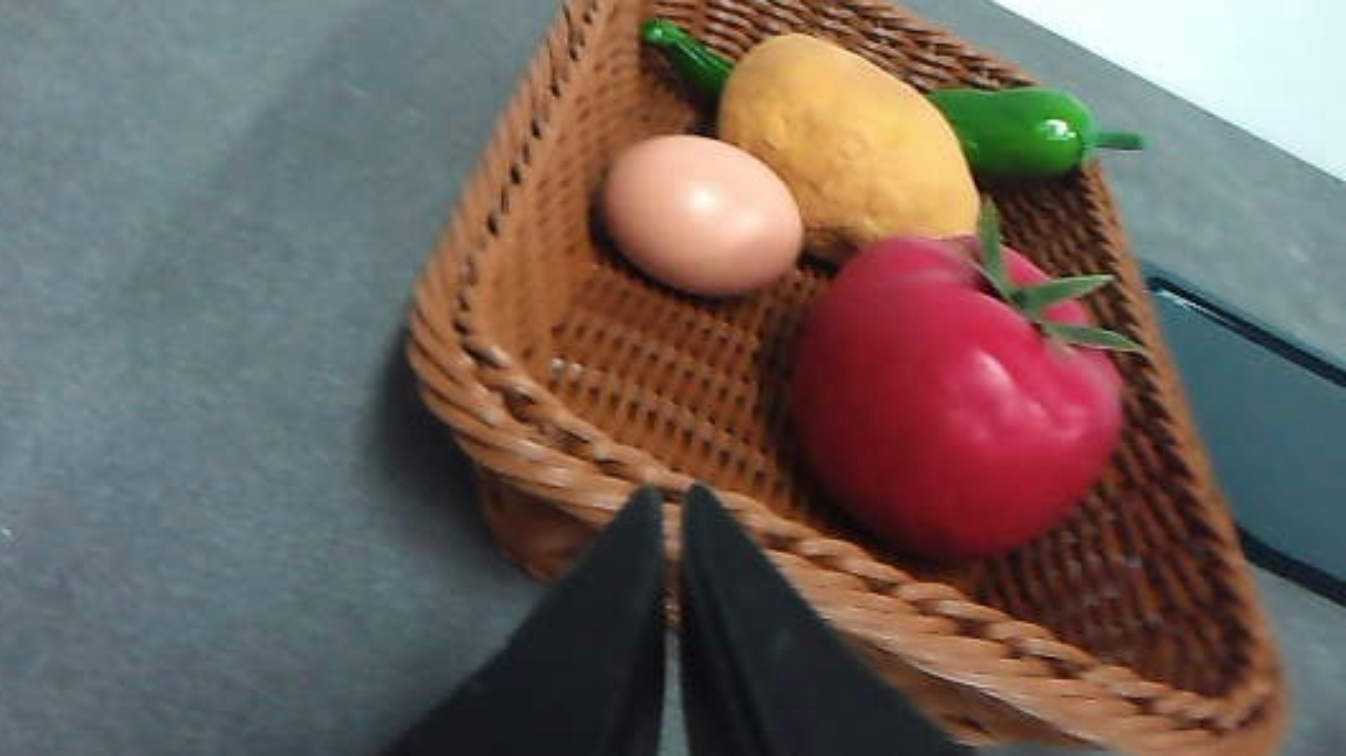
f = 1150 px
Not the length, the width: how wide is the red tomato seen at column 955, row 431 (centimetres)?
~7.6cm
What is the distance between the camera and the wicker basket seen at column 589, row 383 (centimetres)?
~29.2cm
How far off is the red tomato seen at column 955, row 431 from the wicker basket seen at column 589, row 383 (centimetres)?
~9.2cm
What's the depth of the red tomato seen at column 955, row 431 in this frame (centimetres)?
~25.6cm
Range to the green pepper seen at column 1019, row 133 (centimetres)?
~40.2cm
